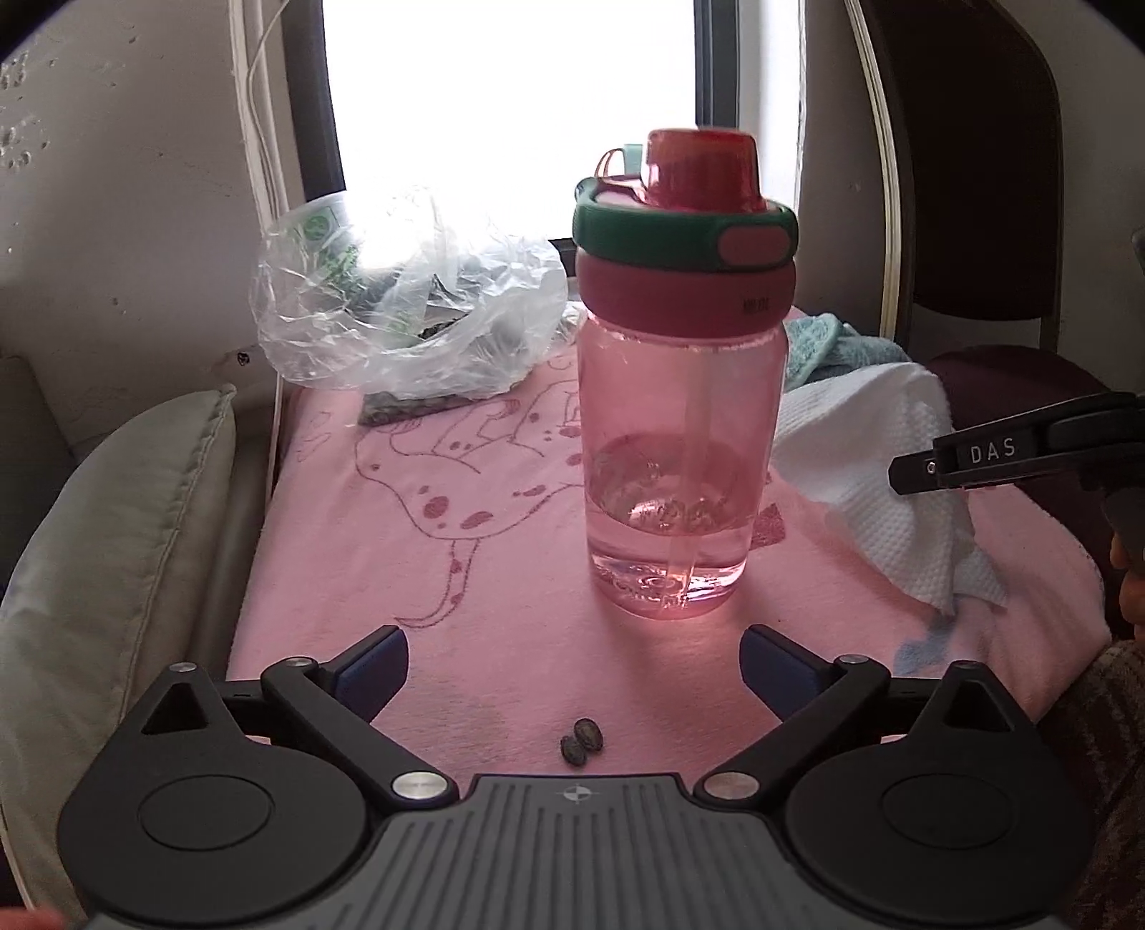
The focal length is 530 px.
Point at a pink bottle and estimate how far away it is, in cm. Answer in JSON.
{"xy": [685, 269], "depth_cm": 12.4}
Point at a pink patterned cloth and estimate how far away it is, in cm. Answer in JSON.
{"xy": [443, 524], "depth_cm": 26.7}
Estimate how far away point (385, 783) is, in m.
0.059
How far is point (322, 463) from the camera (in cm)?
31.8
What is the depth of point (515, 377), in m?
0.342
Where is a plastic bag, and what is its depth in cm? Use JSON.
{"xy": [395, 302], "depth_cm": 33.9}
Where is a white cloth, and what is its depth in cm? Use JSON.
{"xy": [841, 431], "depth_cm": 22.1}
